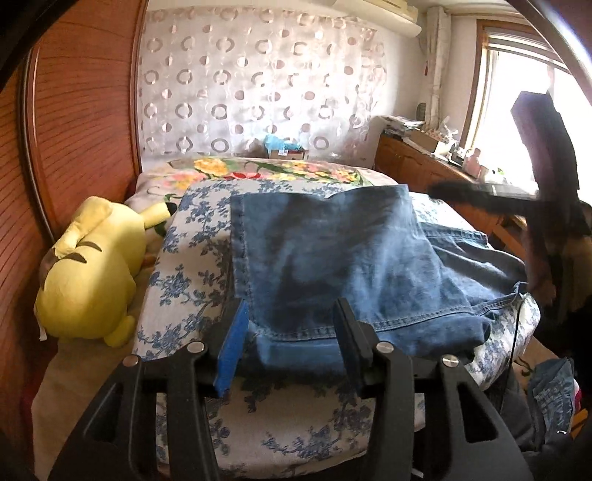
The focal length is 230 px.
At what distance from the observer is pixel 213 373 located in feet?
0.218

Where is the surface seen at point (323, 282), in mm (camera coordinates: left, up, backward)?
(-30, -31, -208)

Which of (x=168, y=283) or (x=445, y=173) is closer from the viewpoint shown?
(x=168, y=283)

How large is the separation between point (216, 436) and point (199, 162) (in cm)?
127.5

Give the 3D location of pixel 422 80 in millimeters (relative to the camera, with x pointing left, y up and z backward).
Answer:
(-1365, 1754, -1572)

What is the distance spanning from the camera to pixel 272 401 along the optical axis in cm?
14.9

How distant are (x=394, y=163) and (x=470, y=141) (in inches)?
31.42

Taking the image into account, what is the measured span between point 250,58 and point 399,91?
1461 millimetres

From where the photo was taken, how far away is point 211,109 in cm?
155.9

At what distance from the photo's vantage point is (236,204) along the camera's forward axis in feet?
0.838

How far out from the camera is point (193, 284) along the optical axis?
0.229 meters

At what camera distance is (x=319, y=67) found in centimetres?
147.9

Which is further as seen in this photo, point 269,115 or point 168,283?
point 269,115

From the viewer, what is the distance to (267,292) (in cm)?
20.7

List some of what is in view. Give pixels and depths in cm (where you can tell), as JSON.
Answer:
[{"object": "flowered bedspread", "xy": [259, 170], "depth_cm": 115.5}, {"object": "yellow plush toy", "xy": [93, 270]}, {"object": "blue-flowered quilt", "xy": [192, 266], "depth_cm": 24.8}]

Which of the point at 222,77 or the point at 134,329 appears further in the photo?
the point at 222,77

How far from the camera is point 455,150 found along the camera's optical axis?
4.761 ft

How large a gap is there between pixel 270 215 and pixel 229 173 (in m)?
0.922
